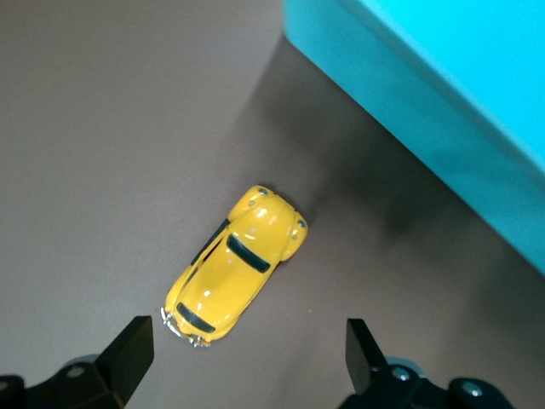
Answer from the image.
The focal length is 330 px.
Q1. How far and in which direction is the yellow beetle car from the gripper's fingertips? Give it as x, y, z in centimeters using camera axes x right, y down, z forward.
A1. (0.5, -4.5, 3.4)

